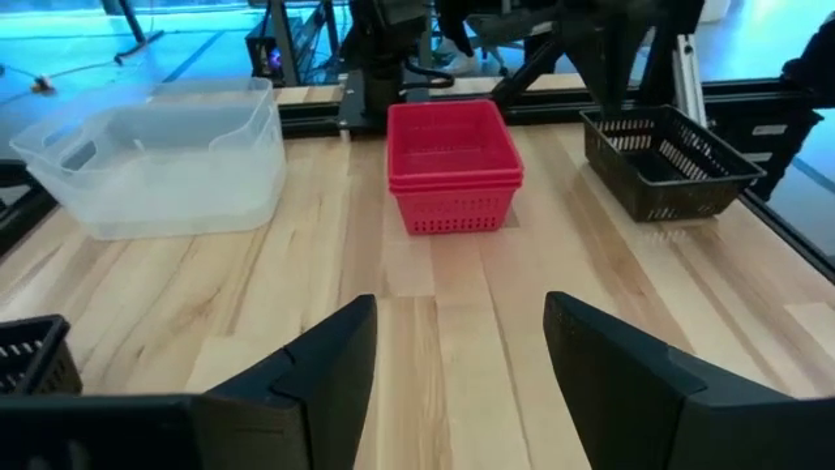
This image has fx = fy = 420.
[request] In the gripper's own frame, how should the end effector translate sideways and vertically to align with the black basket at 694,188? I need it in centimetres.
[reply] Move 22.9 cm to the right and 2.8 cm down.
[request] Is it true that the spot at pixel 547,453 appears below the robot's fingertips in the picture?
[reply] Yes.
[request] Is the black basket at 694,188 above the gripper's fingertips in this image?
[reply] Yes.
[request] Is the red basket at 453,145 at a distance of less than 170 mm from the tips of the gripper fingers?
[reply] No
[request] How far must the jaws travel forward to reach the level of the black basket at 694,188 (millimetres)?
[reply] That'd be 266 mm.
